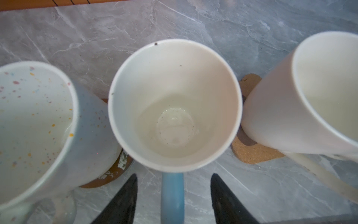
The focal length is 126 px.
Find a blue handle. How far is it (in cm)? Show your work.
Location: (172, 193)
Endpoints: (160, 198), (184, 198)
Span in pixels = 184 − 160 = 24 px
Real span ≈ 1.4 cm
Depth = focal length × real span / span in pixels = 126 × 1.4 / 24 = 7.3 cm
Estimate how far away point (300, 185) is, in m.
0.160
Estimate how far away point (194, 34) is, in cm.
23.7
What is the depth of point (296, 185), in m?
0.159
